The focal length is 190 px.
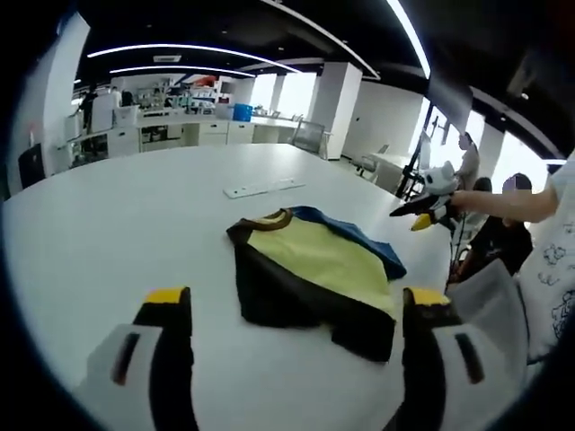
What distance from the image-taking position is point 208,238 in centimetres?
34.3

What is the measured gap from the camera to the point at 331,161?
187.47 inches

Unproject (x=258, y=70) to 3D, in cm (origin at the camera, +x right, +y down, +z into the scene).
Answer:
(-148.8, -554.2, 592.1)

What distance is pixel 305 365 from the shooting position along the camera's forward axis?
18.0cm

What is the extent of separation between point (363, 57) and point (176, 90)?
5419mm

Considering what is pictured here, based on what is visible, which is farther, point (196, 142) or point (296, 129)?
point (296, 129)

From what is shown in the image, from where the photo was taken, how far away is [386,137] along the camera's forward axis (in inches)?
175.60

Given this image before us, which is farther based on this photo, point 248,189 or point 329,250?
point 248,189

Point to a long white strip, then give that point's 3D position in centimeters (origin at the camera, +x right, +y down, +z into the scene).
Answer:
[264,188], at (-9.9, -6.9, 59.2)

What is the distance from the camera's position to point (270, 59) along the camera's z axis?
441.1cm

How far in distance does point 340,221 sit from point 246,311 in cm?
34.1

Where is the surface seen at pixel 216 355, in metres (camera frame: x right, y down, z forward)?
(-0.096, 0.177, 0.165)

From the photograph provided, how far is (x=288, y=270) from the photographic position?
0.293 m

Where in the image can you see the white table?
(117, 233)

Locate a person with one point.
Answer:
(539, 242)

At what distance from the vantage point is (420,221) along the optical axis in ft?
1.071

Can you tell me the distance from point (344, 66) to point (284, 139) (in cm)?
256.5

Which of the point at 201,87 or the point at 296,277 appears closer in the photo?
the point at 296,277

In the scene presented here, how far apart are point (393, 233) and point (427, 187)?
0.194 metres

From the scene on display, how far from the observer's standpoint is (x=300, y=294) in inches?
9.86
